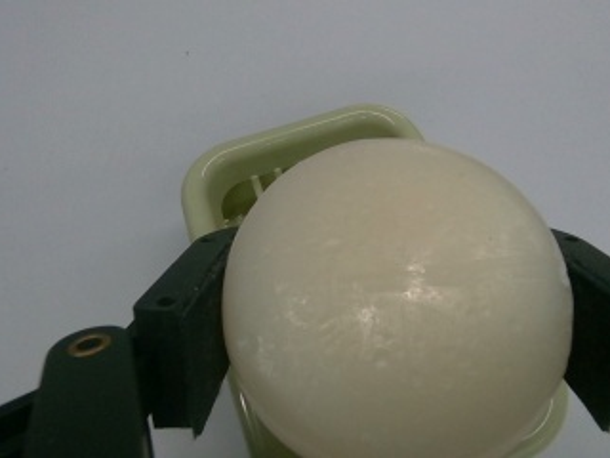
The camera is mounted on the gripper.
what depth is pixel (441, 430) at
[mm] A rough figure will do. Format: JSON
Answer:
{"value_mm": 60}
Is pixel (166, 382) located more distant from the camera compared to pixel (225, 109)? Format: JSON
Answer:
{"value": false}
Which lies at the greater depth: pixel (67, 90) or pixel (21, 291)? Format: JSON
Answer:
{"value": "pixel (67, 90)"}
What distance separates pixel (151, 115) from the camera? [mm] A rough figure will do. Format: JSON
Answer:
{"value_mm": 195}
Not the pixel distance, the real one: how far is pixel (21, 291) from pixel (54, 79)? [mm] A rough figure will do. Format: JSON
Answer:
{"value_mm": 108}
